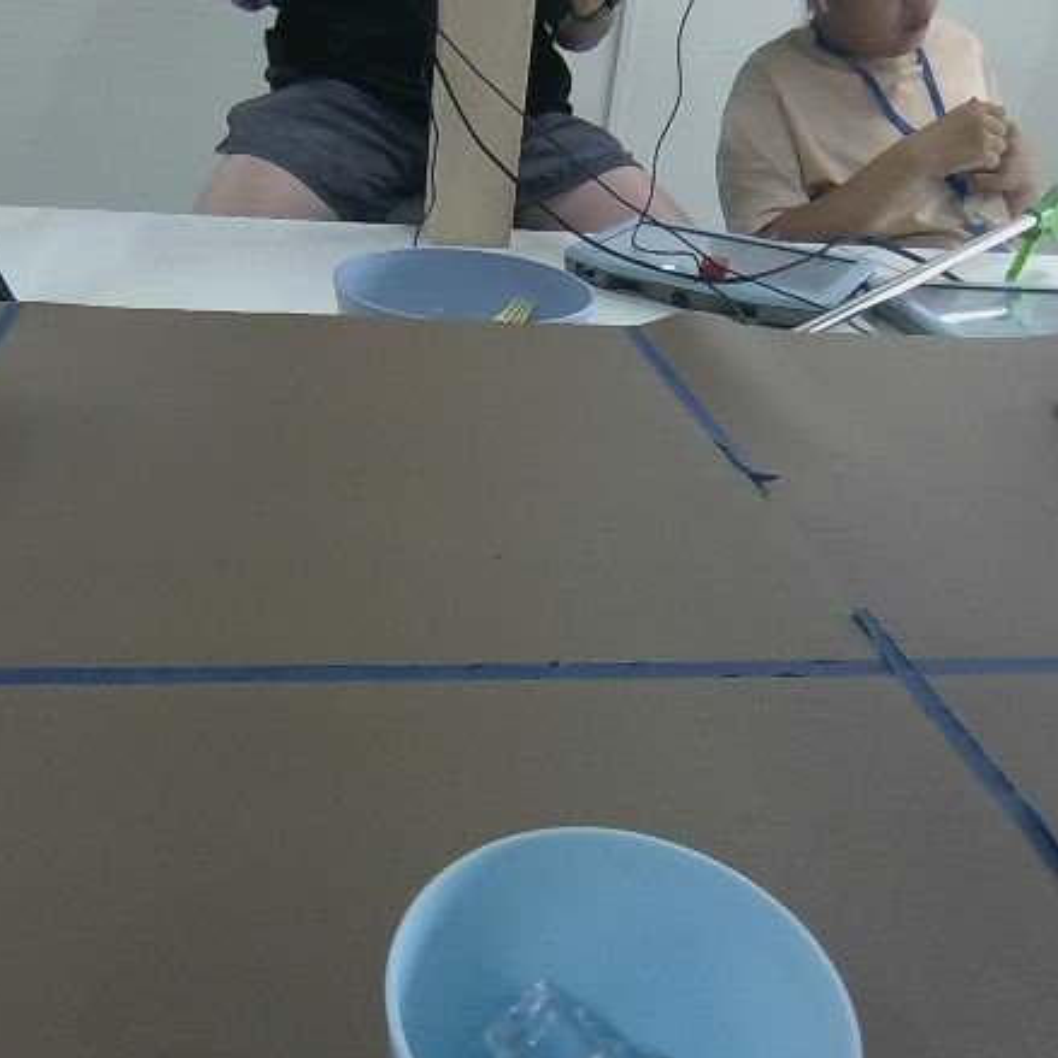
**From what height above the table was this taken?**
23.4 cm

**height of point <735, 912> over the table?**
8.0 cm

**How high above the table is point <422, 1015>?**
5.5 cm

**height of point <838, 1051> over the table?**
7.7 cm

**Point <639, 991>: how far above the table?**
5.2 cm

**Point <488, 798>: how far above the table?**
0.0 cm

